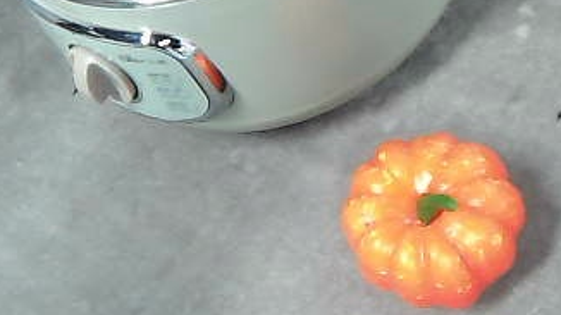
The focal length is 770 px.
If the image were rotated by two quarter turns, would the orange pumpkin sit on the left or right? Left
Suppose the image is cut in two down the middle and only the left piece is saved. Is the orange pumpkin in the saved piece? No
